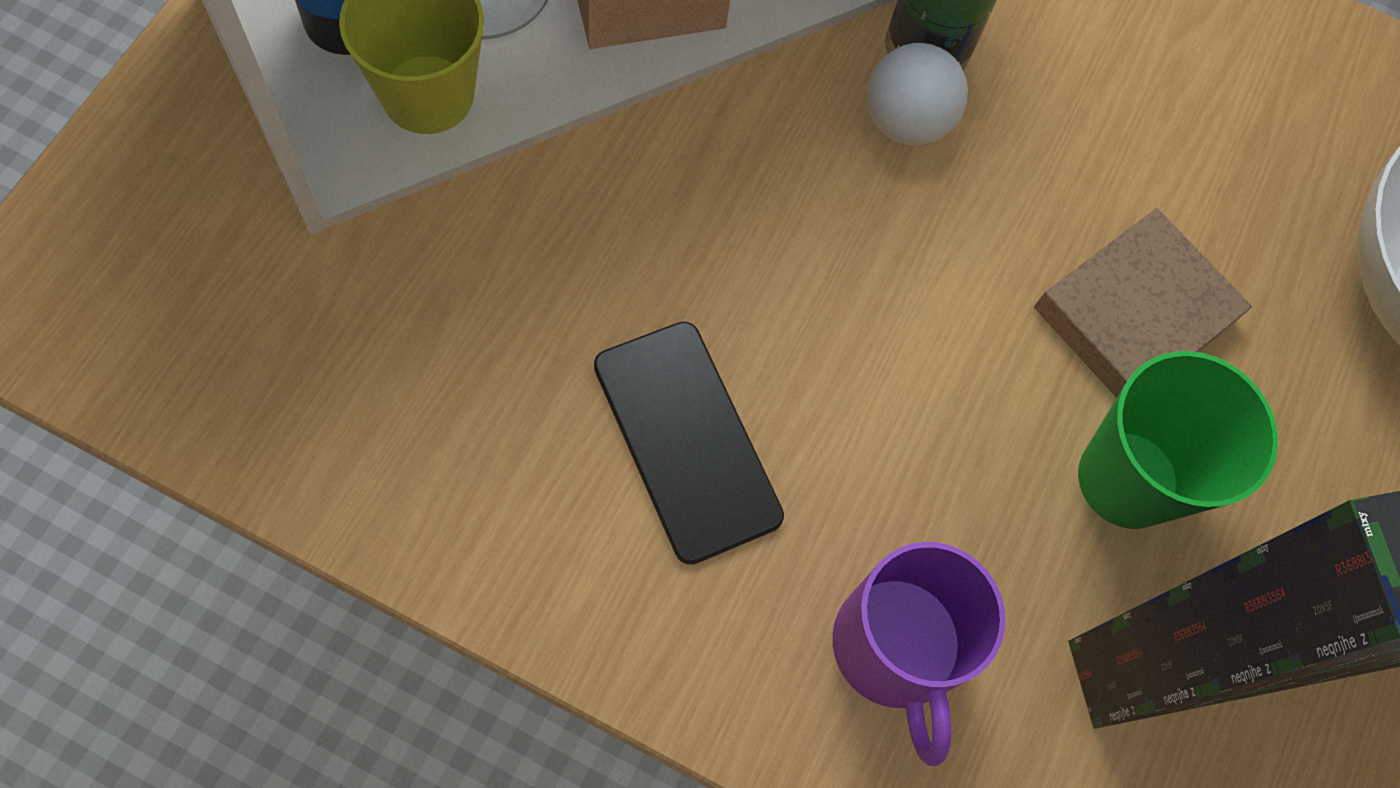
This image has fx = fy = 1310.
Input: Compare the spot at pixel (93, 509) with the mug at (921, 634): which one is closer to the camera?
Output: The mug at (921, 634) is closer.
Input: Tell me how far into the scene the phone at (688, 442) sits, measured from the camera. Report lengths in millimetres.
Output: About 803 millimetres.
Input: Tell me the distance from the viewpoint to the spot at pixel (1221, 433). Report lengths in millimetres.
Output: It's roughly 776 millimetres from the lens.
Input: What distance is the cup at (417, 52) from the camera at (millimetres)?
Output: Looks like 872 millimetres.
